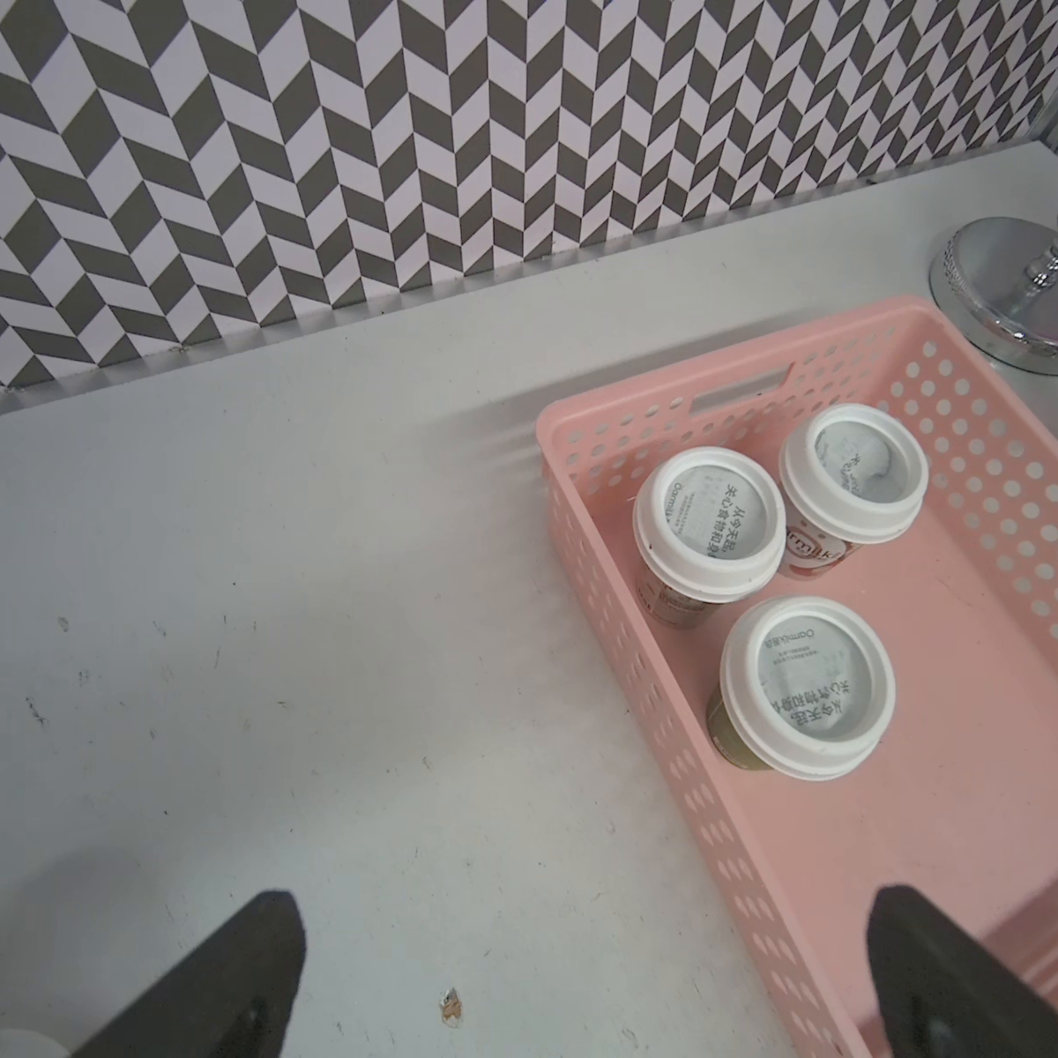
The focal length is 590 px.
Does the lid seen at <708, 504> measure narrower than 6.1 inches? Write 1 for yes and 0 for no.
1

With respect to the lid seen at <708, 504>, what is the relative position of the yogurt cup seen at <854, 465> along the camera's left/right, up/down and forward/back axes? Give it in inches. Use signs: + is left and down and forward.
[-3.3, -0.9, +1.0]

